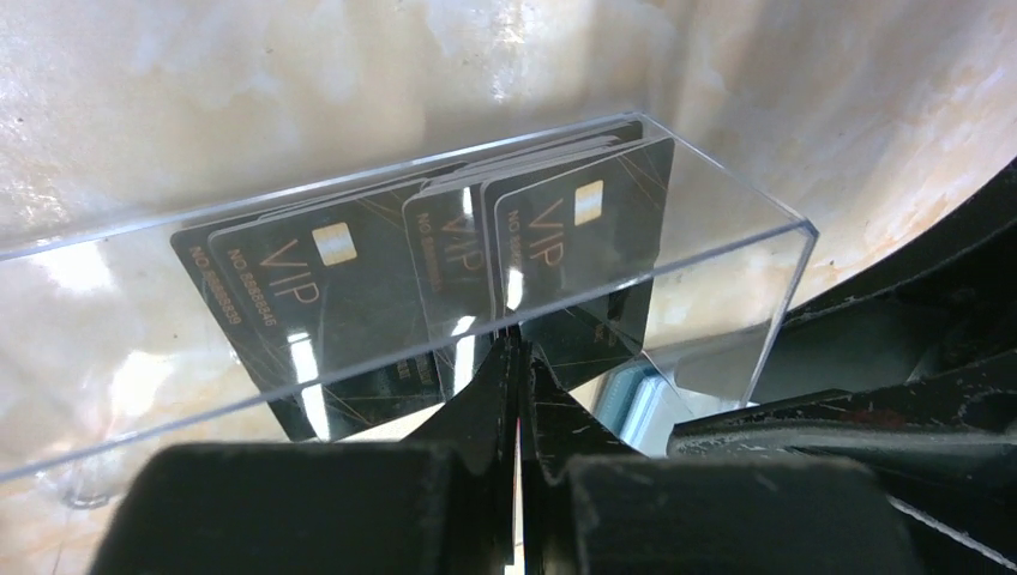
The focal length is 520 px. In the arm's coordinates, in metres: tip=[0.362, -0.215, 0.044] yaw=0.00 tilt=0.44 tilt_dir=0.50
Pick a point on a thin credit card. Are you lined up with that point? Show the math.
Thin credit card: at (577, 224)
Where the gripper would land: (484, 298)
Error right in the image ≈ 0.025 m
Error up in the image ≈ 0.029 m
Image right, in the arm's axes = (cos(yaw), sin(yaw)) = (cos(0.00), sin(0.00)) = (1.000, 0.000)
Image up, in the arm's axes = (-sin(yaw), cos(yaw)) = (0.000, 1.000)
Move = error right · image right + error up · image up = 0.025 · (1.000, 0.000) + 0.029 · (0.000, 1.000) = (0.025, 0.029) m
New position = tip + move = (0.362, -0.215) + (0.025, 0.029) = (0.387, -0.186) m
Length of the move = √(0.025² + 0.029²) = 0.038 m
Lined up (within 0.02 m)? 0.038 ≥ 0.02, so no
